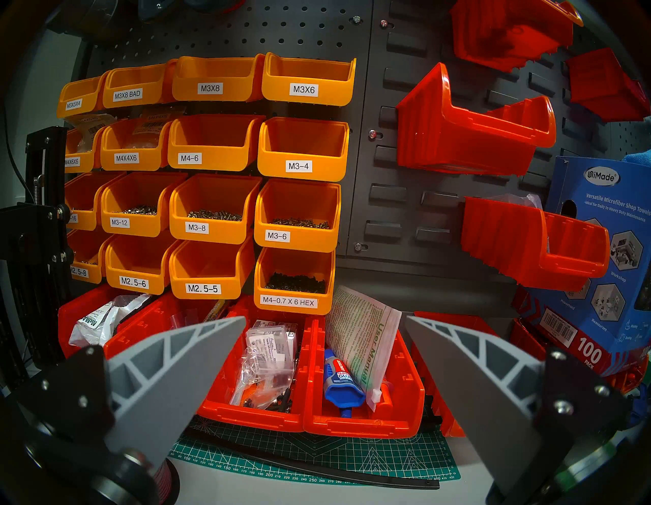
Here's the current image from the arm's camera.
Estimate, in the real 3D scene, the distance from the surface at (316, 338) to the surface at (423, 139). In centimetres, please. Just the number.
22.5
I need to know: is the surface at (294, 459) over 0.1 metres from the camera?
Yes
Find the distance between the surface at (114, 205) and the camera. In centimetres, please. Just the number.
27.8
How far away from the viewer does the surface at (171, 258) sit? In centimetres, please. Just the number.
28.2
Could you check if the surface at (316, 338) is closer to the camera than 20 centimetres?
No
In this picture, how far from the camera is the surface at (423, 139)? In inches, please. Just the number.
8.7
